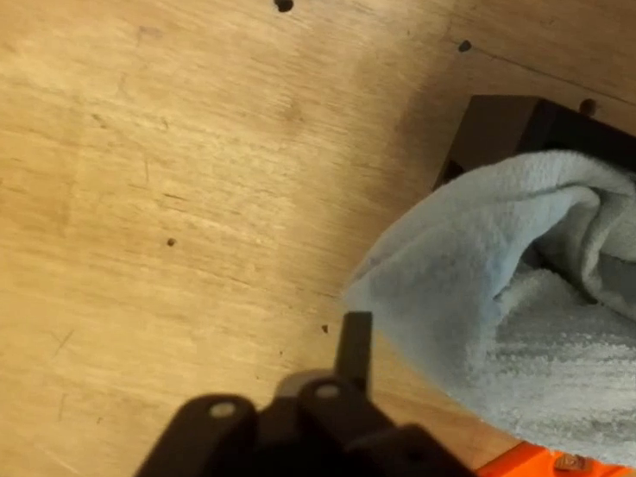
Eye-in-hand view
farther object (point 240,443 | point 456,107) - Point 456,107
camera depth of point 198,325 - 35 centimetres
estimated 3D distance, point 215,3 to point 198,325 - 16 centimetres
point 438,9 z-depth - 31 centimetres
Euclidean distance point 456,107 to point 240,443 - 25 centimetres
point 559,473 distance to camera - 34 centimetres
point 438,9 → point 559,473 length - 26 centimetres
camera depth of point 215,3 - 31 centimetres
